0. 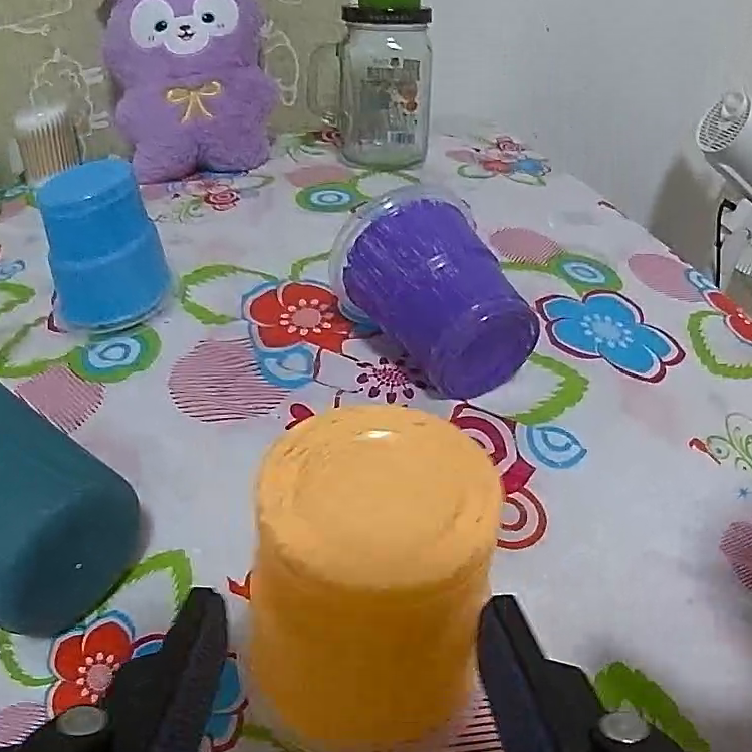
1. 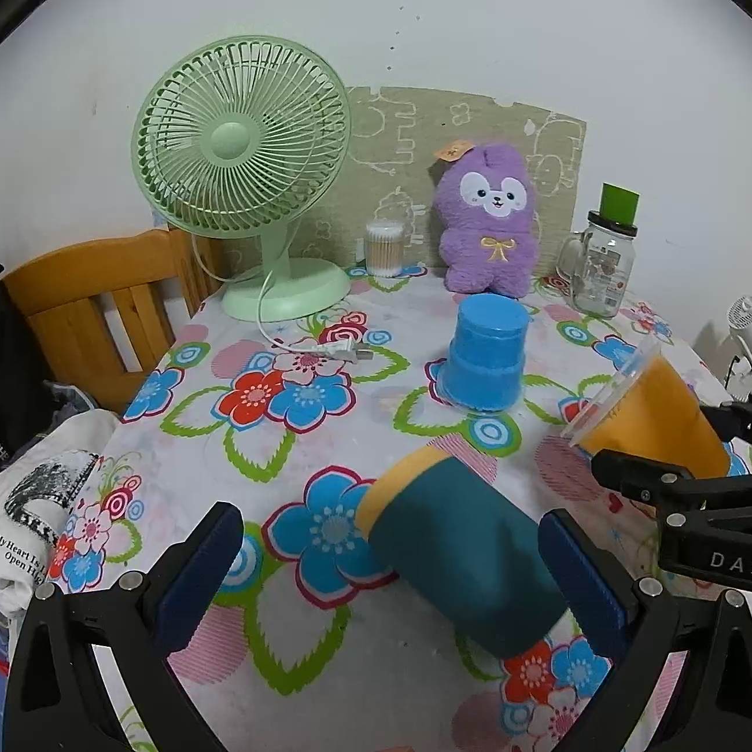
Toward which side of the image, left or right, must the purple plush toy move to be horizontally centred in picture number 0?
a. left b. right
b
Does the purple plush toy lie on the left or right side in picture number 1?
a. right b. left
a
